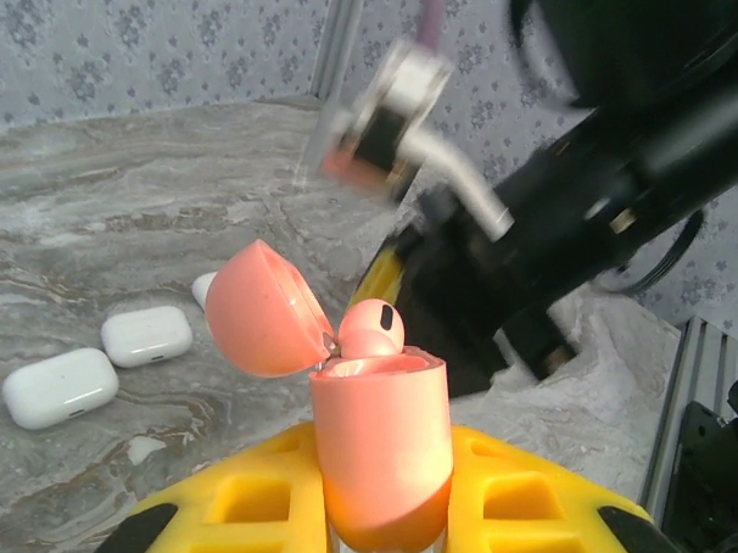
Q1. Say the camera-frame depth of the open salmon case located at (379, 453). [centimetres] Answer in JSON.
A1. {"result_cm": 6.4}

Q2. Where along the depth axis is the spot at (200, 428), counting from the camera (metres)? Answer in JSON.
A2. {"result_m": 0.328}

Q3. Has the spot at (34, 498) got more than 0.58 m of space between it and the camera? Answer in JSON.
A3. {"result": false}

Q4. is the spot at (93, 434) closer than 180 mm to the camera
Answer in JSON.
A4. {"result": false}

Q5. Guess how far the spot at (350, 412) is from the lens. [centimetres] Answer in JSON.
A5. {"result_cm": 6.5}

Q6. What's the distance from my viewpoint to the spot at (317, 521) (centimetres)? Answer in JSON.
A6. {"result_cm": 6.3}

